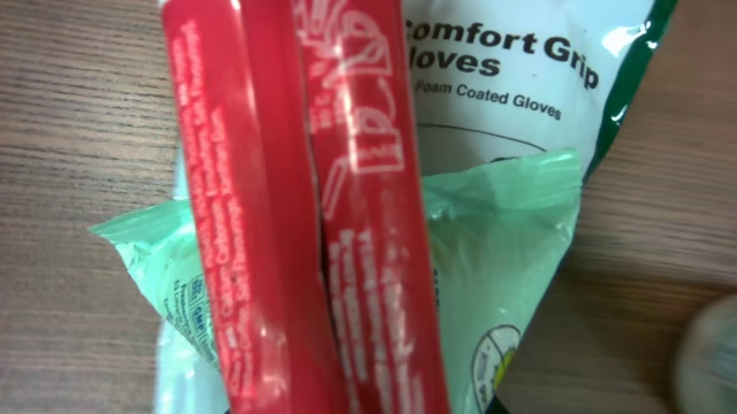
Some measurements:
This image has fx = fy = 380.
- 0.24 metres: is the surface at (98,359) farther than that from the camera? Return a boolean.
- False
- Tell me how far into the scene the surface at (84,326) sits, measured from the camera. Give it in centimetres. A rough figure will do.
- 13 centimetres
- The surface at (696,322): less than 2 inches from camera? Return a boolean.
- False
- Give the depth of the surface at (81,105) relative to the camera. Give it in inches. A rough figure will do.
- 5 inches
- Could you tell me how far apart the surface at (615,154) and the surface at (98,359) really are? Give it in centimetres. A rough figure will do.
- 21 centimetres
